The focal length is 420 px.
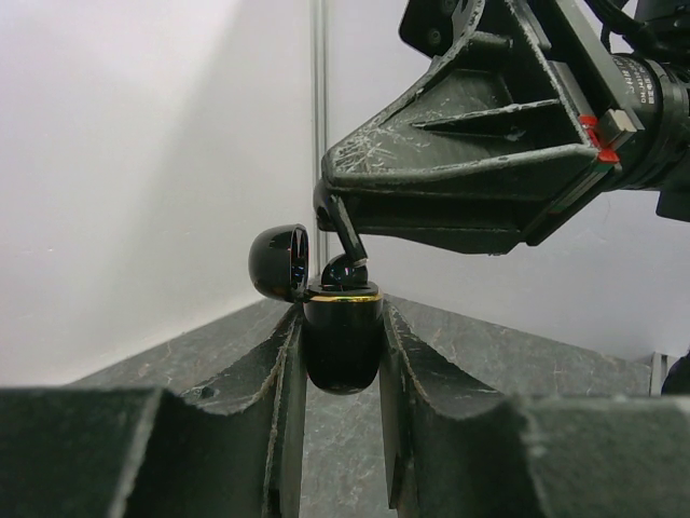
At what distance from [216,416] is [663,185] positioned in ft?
0.728

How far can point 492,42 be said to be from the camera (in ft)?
0.504

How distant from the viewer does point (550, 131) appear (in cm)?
13.9

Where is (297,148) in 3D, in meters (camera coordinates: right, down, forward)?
(-0.124, -0.258, 0.969)

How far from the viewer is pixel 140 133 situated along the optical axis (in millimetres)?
676

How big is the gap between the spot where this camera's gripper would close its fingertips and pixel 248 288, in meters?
0.810

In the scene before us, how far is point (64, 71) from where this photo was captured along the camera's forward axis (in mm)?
576

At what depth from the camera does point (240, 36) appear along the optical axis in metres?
0.793

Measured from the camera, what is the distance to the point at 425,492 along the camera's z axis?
65 millimetres

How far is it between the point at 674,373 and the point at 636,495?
0.519 metres

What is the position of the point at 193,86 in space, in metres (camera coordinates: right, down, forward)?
(-0.276, -0.304, 0.735)

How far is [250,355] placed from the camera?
100mm

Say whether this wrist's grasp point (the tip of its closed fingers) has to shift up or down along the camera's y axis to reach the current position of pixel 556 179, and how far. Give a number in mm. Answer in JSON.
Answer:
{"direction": "up", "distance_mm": 44}

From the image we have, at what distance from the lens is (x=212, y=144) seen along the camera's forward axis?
788 mm

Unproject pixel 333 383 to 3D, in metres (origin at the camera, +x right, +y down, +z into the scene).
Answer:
(-0.005, 0.034, 0.118)

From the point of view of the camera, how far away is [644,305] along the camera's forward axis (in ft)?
2.309

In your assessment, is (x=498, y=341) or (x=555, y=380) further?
(x=498, y=341)

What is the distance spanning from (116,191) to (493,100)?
2.178ft

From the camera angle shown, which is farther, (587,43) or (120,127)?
(120,127)

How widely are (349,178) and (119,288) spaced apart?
0.695 meters

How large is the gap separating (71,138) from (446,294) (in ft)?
2.379

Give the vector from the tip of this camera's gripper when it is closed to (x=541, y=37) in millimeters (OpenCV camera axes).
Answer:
(71, -100, 2)

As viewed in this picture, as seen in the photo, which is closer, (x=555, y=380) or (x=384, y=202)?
(x=384, y=202)

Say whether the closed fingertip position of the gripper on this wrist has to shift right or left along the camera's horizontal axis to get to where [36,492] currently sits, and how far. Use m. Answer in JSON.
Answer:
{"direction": "left", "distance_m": 0.021}

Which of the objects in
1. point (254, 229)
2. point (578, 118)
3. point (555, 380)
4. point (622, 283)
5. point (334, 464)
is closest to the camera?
point (578, 118)

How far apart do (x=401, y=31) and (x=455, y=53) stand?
0.318 feet

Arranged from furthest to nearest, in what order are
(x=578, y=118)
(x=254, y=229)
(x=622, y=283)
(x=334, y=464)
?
1. (x=254, y=229)
2. (x=622, y=283)
3. (x=334, y=464)
4. (x=578, y=118)
